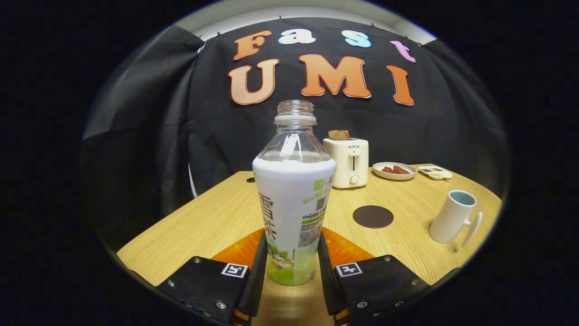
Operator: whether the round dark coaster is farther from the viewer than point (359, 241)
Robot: Yes.
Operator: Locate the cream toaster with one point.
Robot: (348, 162)
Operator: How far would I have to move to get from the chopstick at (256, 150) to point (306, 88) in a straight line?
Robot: No chopstick in this image.
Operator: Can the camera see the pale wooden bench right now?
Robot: Yes.
